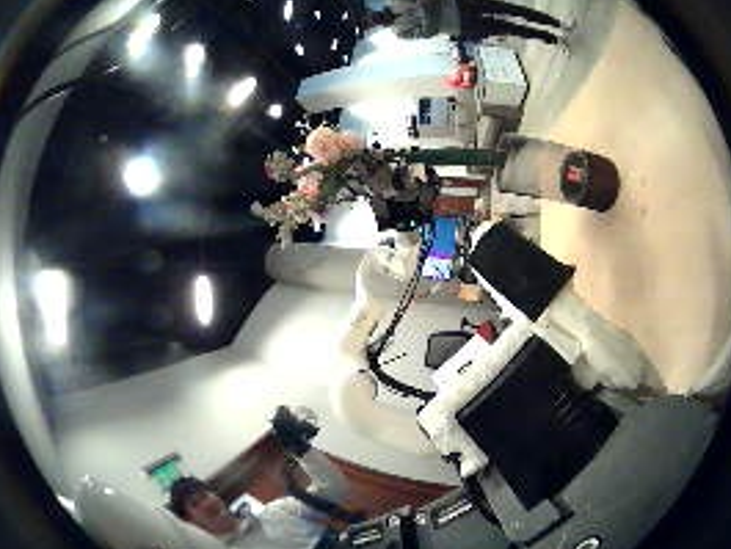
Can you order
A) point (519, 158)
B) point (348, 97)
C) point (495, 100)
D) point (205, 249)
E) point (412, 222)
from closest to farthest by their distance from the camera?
point (519, 158)
point (412, 222)
point (495, 100)
point (205, 249)
point (348, 97)

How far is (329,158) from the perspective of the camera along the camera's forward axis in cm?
40.9

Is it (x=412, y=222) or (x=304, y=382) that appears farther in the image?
(x=304, y=382)

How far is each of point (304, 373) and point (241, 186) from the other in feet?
9.889

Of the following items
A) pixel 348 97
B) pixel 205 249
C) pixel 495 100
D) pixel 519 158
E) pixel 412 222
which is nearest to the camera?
pixel 519 158

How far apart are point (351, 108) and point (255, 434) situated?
7074mm

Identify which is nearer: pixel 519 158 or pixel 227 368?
pixel 519 158

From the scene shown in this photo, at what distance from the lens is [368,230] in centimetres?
483.8

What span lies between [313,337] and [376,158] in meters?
2.573

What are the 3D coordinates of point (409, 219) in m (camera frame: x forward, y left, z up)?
(0.504, -0.110, 0.138)

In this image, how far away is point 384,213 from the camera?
0.510 metres

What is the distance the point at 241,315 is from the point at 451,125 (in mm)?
5541

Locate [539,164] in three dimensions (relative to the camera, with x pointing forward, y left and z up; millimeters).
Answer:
(266, -305, 192)

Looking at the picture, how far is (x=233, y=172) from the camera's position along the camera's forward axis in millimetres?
2734

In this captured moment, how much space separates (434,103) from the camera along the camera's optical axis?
3.383 metres

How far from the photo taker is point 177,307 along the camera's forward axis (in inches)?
83.14

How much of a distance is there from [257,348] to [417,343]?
2111mm

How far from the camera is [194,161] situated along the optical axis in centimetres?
204.9

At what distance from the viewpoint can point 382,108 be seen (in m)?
4.617

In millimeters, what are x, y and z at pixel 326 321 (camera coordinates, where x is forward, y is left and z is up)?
(2814, 532, -648)

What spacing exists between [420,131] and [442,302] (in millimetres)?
3749

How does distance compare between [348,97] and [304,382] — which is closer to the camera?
[304,382]

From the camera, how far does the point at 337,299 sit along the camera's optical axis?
314.1 cm
